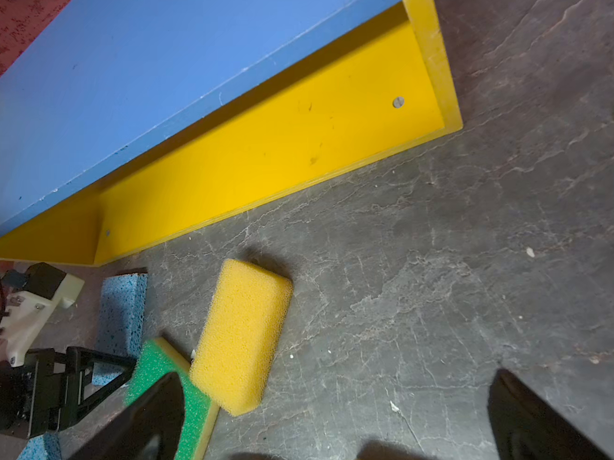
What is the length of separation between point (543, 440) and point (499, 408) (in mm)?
19

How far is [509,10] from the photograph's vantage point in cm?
22.7

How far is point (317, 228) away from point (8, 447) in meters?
0.598

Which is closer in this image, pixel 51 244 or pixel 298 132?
pixel 298 132

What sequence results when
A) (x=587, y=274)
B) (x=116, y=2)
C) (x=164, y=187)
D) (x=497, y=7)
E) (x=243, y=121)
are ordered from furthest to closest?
(x=164, y=187), (x=243, y=121), (x=116, y=2), (x=497, y=7), (x=587, y=274)

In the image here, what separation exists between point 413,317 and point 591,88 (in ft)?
0.624

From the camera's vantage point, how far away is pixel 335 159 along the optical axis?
0.915 feet

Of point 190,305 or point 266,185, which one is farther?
point 190,305

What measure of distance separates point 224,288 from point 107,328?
0.222 m

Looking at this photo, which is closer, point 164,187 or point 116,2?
point 116,2

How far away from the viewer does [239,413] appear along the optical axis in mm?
277

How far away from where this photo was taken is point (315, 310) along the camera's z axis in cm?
27.8

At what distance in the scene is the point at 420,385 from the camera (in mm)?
223

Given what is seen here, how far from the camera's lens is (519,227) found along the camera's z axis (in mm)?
203

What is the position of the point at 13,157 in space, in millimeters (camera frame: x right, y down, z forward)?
(-281, -66, 322)

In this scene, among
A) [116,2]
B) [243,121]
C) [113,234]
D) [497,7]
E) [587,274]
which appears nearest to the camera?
[587,274]

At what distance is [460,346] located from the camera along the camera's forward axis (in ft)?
0.697

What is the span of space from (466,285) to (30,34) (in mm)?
750

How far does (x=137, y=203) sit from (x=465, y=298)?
0.411m

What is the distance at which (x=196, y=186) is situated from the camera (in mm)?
378

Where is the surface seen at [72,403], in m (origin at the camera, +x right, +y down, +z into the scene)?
(-0.219, 0.151, 0.320)

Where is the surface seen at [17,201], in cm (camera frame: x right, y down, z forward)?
(-25.1, -2.4, 29.4)

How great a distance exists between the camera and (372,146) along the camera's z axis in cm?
26.1
